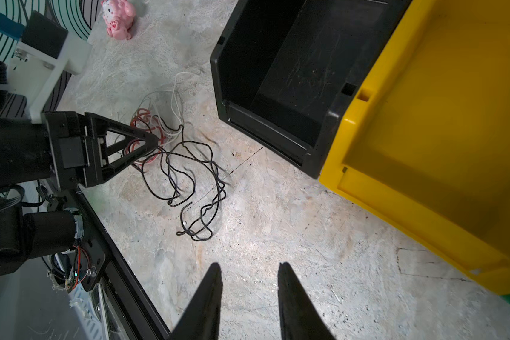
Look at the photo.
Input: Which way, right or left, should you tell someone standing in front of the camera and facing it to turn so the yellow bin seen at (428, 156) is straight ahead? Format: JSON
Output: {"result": "left"}
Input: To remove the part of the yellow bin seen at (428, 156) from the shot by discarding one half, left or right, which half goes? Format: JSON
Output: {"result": "right"}
